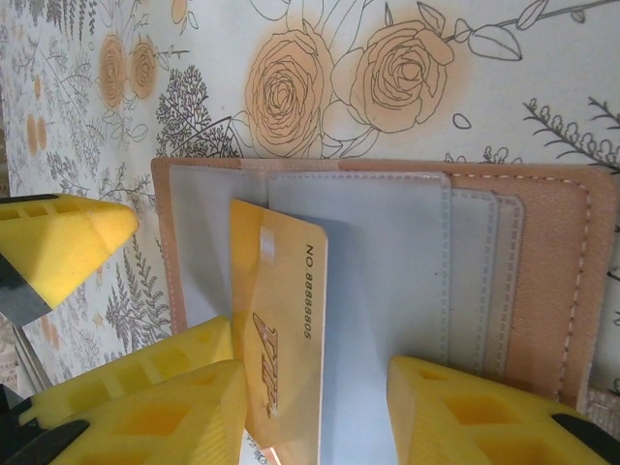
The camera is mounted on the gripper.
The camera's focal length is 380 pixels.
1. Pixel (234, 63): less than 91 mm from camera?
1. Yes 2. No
2. No
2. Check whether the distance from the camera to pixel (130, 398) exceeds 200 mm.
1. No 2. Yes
1. No
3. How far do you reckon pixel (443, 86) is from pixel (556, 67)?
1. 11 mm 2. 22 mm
2. 22 mm
